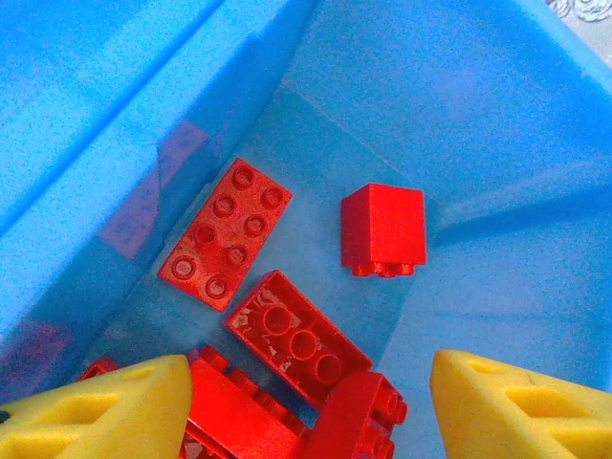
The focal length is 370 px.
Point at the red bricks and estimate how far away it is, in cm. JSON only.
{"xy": [382, 230], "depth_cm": 18.3}
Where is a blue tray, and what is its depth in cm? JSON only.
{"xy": [459, 86], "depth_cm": 15.8}
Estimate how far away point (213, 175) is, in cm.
17.6
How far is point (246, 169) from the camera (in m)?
0.173
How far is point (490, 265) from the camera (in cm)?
17.1
